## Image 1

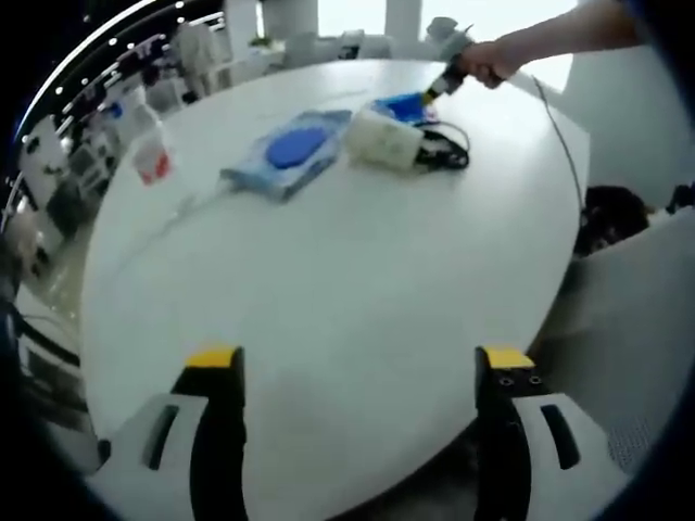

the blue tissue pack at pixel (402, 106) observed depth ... 34.9 cm
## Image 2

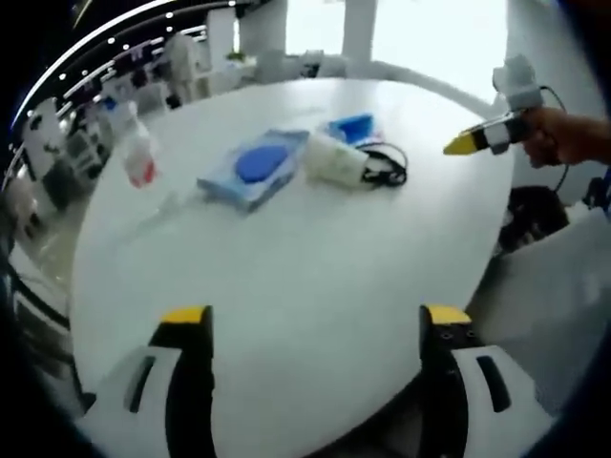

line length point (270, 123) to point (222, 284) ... 42.3 cm
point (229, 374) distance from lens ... 12.8 cm
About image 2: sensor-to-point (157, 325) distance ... 14.4 cm
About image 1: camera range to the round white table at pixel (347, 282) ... 18.3 cm
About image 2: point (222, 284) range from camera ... 18.7 cm
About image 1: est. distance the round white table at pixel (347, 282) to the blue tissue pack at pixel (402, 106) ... 34.6 cm
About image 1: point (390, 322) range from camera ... 16.5 cm
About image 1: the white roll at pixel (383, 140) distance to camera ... 23.8 cm
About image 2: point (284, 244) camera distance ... 22.4 cm
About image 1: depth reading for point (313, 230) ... 21.4 cm
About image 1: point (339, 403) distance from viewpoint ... 13.1 cm
